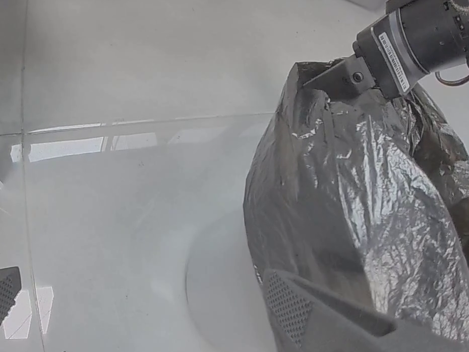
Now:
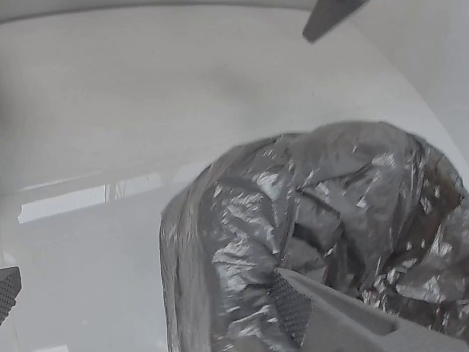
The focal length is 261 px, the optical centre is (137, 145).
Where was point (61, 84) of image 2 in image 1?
[97, 25]
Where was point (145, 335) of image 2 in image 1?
[160, 288]
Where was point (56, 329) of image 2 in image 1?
[74, 275]
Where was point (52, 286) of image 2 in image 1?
[75, 231]
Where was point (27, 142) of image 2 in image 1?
[59, 80]
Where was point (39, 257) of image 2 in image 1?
[63, 200]
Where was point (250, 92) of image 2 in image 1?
[282, 69]
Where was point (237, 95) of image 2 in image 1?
[269, 69]
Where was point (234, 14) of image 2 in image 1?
out of view
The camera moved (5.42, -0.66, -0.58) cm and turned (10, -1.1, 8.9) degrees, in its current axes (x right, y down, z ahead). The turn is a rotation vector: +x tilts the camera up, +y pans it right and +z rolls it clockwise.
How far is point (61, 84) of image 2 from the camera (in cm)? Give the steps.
Match in image 1: (97, 25)
Lens distortion: too large to triangulate
Depth ≈ 46.7 cm
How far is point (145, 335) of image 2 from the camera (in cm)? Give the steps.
Match in image 1: (160, 288)
Lens distortion: too large to triangulate
Depth ≈ 26.4 cm
